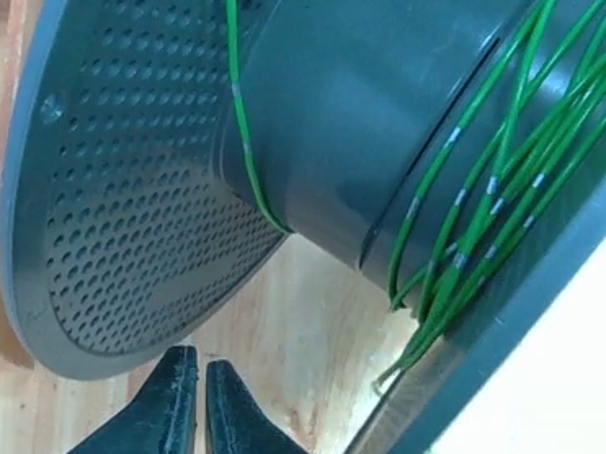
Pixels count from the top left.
Between pixel x=30, y=185 and pixel x=518, y=4, the one that lies farther from the camera is pixel x=518, y=4.
The Euclidean distance from pixel x=518, y=4 to pixel x=303, y=278 measures 176 millimetres.
The depth of pixel x=159, y=252 is 151 millimetres.
